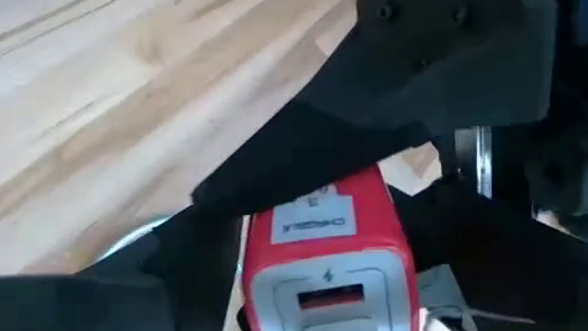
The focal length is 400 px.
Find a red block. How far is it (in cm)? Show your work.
Position in the image: (325, 261)
Endpoints: (243, 271), (411, 257)
Apparent span = √((411 − 243)² + (271 − 257)²) = 169 px
Real span ≈ 3.1 cm
Depth = focal length × real span ÷ apparent span = 400 × 3.1 ÷ 169 = 7.3 cm
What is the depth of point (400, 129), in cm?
8.5
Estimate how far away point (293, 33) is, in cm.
34.9
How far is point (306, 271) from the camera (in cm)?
7.1
